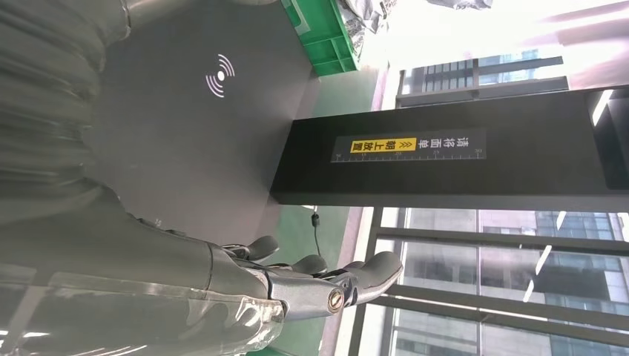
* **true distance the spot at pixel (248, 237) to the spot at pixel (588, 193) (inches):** 14.8
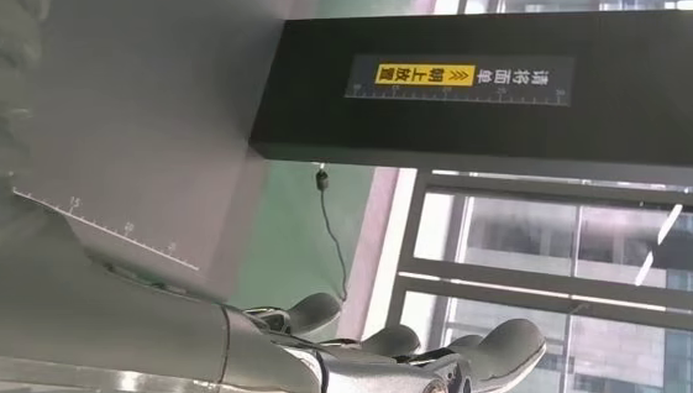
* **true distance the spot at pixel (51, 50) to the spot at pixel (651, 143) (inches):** 15.7
